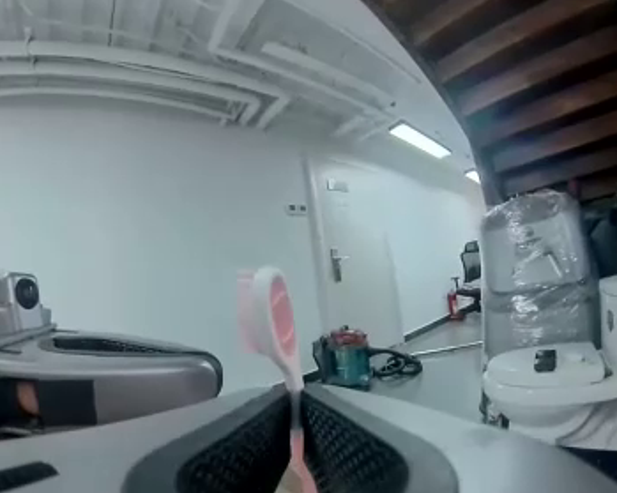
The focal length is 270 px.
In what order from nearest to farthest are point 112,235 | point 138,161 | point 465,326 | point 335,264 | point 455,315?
point 112,235 → point 138,161 → point 335,264 → point 465,326 → point 455,315

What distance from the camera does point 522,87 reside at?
1244 millimetres

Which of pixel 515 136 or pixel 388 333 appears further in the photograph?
pixel 388 333

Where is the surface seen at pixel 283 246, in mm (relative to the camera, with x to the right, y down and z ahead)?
(-209, -1, 2247)

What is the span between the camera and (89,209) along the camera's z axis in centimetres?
140.3

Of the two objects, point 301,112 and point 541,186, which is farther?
point 301,112

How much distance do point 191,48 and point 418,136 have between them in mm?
2390

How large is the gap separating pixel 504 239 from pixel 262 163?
189.0 centimetres

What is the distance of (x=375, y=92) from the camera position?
212.4 centimetres

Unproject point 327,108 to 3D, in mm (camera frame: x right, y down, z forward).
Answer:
(193, -1335, 2434)

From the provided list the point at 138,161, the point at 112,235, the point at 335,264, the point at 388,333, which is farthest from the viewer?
the point at 388,333

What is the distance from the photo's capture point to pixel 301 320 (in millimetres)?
2210

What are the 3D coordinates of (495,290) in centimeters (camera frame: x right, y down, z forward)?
(93.5, 21.2, 117.0)

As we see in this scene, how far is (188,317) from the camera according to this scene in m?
1.672

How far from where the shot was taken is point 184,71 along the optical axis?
1.494 m

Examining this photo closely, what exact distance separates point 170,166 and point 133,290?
0.917 m

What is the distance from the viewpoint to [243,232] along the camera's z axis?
6.696 feet

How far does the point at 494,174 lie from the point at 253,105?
1.997 meters

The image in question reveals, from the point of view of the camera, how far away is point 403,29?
4.343ft

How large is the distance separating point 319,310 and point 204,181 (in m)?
1.455

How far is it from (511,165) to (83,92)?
10.199 ft

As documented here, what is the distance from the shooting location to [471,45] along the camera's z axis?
1.252 metres

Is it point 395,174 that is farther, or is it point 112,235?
point 395,174
